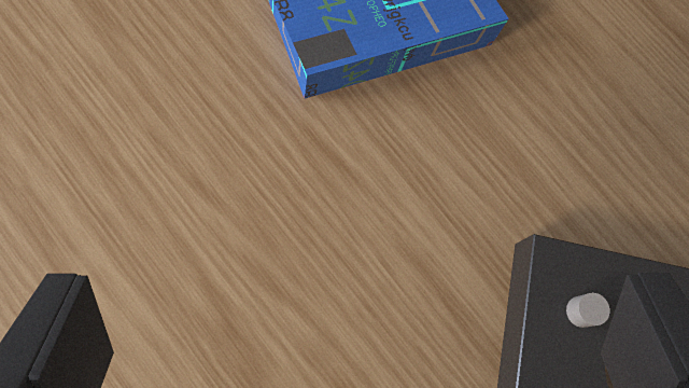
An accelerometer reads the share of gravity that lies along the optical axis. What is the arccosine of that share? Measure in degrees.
17
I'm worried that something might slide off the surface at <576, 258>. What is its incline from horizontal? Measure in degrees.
0
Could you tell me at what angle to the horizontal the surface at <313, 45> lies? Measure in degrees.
15
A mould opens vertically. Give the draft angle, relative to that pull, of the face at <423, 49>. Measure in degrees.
0
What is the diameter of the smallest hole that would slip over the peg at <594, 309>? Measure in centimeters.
1.1
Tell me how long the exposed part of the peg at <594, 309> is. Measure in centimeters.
1.0
